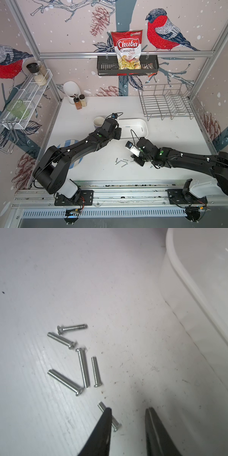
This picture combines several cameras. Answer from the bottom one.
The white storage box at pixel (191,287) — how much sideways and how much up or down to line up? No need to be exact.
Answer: 55 mm to the right, 77 mm up
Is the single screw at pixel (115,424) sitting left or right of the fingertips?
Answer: left
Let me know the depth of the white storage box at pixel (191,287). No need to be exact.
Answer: 111 mm
